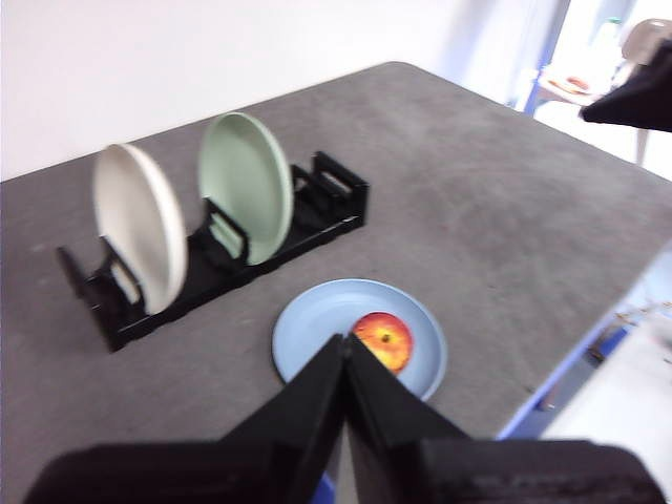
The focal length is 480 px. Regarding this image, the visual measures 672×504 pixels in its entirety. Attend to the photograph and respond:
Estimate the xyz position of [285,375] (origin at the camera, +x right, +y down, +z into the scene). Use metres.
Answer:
(-0.064, 0.133, 0.517)

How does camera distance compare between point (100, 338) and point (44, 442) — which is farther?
point (100, 338)

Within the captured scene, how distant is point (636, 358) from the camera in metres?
0.582

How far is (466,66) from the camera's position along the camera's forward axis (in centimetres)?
146.7

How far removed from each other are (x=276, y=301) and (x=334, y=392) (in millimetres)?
527

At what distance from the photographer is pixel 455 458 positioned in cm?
5.4

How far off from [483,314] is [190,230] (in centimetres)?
43.5

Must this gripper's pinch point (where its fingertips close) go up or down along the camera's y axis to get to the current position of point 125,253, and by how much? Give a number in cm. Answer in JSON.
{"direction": "up", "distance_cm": 2.8}

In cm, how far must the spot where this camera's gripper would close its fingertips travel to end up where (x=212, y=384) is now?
44.6

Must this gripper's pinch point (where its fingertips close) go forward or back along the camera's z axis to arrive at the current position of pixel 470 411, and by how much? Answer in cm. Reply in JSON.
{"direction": "forward", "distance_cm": 40.1}

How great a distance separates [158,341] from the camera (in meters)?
0.565

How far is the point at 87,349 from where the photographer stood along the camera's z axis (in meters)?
0.552

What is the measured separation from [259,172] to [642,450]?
53.4cm

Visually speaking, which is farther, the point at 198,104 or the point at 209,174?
the point at 198,104

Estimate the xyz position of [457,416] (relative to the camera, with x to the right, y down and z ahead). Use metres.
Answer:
(0.123, 0.178, 0.519)

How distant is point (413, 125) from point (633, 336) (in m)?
0.568

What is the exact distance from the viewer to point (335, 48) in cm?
107.7

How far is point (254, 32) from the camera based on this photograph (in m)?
0.917

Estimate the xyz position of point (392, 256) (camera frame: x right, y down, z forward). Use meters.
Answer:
(0.070, 0.006, 0.693)

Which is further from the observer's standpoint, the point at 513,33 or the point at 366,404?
the point at 513,33

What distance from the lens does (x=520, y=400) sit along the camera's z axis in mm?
537

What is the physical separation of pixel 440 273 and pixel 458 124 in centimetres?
44.3

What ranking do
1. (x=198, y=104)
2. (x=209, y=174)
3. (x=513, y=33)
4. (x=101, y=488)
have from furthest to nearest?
1. (x=513, y=33)
2. (x=198, y=104)
3. (x=209, y=174)
4. (x=101, y=488)

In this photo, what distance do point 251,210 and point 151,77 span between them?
37.7cm

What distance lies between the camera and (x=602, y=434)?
1.672 ft

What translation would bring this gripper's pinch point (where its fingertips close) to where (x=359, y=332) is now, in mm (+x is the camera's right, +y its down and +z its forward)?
(18, 65, 439)

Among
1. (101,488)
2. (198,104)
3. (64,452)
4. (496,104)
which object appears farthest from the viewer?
(496,104)
